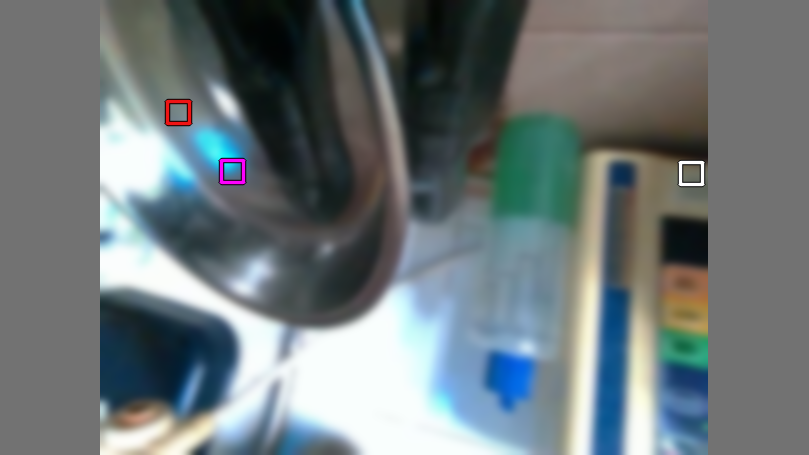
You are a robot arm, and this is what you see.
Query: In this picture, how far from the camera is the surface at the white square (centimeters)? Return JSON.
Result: {"value_cm": 24.6}
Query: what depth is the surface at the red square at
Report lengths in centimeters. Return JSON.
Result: {"value_cm": 18.0}
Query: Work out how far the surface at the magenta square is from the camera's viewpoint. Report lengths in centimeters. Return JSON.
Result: {"value_cm": 18.8}
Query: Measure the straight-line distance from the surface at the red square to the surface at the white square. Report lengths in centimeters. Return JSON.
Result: {"value_cm": 30.0}
